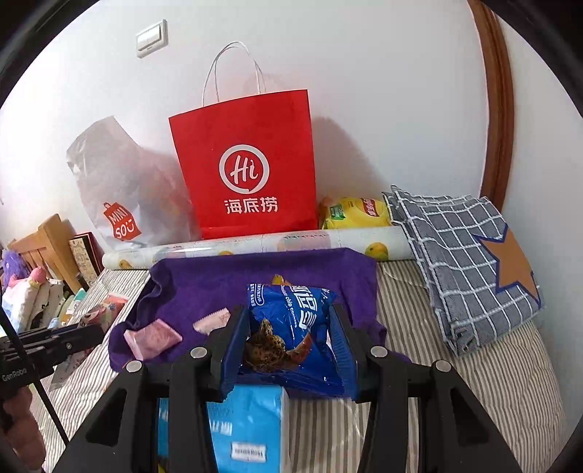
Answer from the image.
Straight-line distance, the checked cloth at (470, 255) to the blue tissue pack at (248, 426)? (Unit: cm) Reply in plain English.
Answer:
The Euclidean distance from the checked cloth at (470, 255) to the blue tissue pack at (248, 426) measures 39.1cm.
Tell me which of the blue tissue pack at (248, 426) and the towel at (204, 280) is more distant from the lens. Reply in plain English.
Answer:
In this photo, of the blue tissue pack at (248, 426) and the towel at (204, 280), the more distant one is the towel.
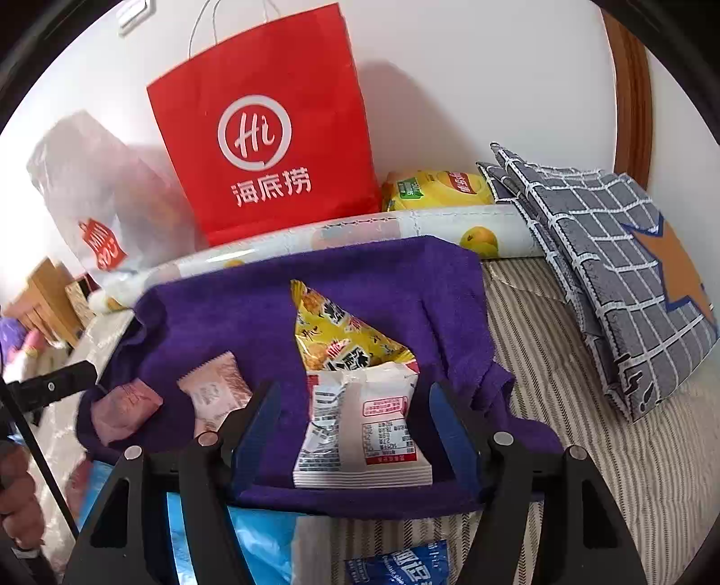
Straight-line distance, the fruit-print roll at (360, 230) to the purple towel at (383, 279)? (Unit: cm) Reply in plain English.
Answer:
The Euclidean distance from the fruit-print roll at (360, 230) to the purple towel at (383, 279) measures 5.1cm.
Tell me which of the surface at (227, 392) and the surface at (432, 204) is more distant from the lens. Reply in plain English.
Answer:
In this photo, of the surface at (227, 392) and the surface at (432, 204), the more distant one is the surface at (432, 204).
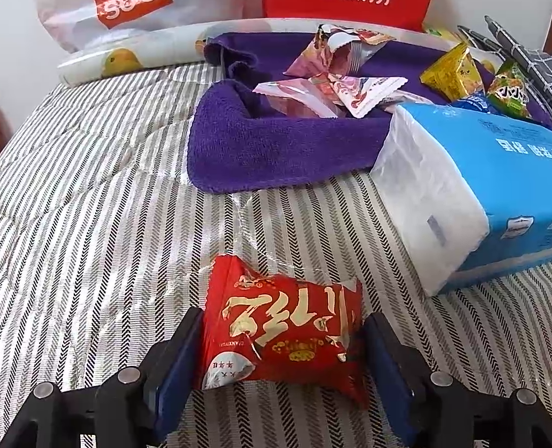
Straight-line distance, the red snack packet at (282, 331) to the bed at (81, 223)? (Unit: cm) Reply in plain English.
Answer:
The Euclidean distance from the red snack packet at (282, 331) to the bed at (81, 223) measures 13.7cm.
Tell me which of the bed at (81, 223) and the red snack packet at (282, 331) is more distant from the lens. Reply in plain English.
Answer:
In this photo, of the bed at (81, 223) and the red snack packet at (282, 331), the more distant one is the bed.
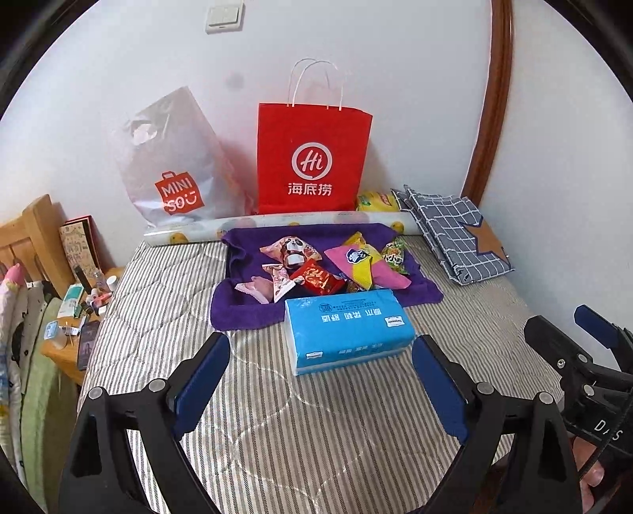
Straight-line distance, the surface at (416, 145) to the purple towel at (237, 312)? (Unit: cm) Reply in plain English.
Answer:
The Euclidean distance from the surface at (416, 145) to the purple towel at (237, 312) measures 64.8cm.
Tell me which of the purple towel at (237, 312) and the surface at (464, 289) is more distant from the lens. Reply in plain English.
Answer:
In this photo, of the purple towel at (237, 312) and the surface at (464, 289), the more distant one is the surface at (464, 289).
